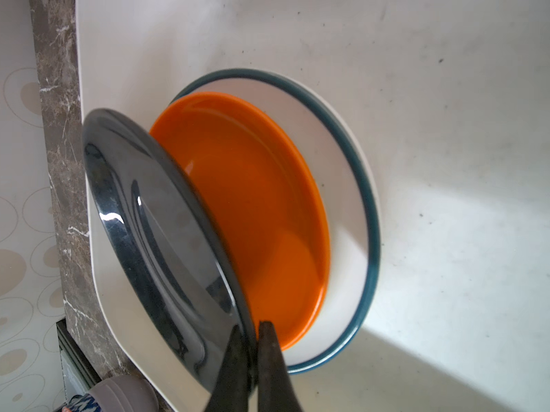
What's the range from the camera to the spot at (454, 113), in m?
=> 0.111 m.
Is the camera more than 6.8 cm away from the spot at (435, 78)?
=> yes
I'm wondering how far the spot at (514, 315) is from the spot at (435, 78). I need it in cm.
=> Approximately 10.5 cm.
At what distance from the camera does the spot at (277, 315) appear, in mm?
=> About 124 mm.
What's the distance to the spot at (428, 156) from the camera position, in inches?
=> The depth is 4.7 in.
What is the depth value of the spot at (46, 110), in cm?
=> Its depth is about 37.4 cm.
